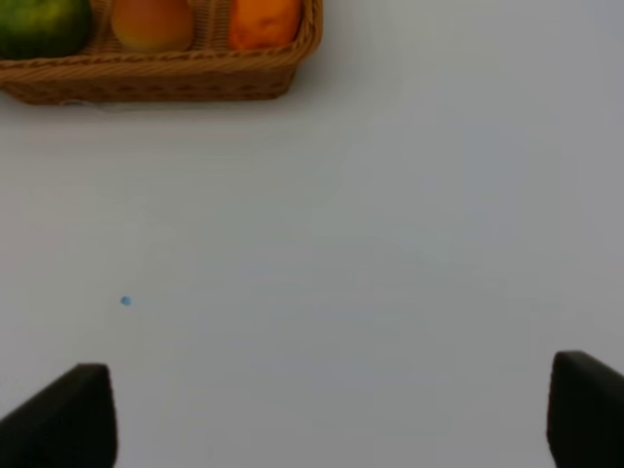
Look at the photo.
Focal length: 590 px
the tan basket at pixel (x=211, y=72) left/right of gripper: Left
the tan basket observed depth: 43 centimetres
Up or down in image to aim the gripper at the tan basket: Up
